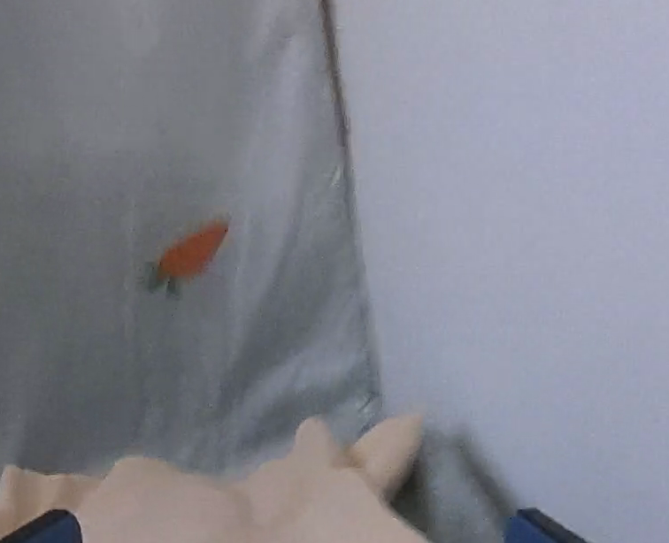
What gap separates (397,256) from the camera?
0.39 metres

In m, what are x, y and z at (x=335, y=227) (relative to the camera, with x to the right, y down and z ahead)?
(0.001, -0.029, 0.434)

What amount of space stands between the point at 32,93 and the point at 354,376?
278 mm

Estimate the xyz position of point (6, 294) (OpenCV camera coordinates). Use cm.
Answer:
(-20.0, 1.0, 36.8)

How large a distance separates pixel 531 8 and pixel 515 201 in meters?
0.08

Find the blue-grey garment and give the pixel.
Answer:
(462, 517)

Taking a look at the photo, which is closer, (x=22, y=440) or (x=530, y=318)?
(x=530, y=318)

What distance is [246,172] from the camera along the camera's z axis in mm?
415

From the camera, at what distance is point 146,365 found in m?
0.41

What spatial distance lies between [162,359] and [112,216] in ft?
0.33

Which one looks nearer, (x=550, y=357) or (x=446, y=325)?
(x=550, y=357)

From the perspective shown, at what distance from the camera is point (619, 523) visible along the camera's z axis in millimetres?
234

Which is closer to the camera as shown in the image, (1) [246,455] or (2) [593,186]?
(2) [593,186]

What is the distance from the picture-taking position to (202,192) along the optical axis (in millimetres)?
408

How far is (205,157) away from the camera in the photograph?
40.5 cm

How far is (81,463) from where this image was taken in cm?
41.0

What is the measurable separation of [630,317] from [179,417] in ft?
1.01

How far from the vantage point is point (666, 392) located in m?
0.21
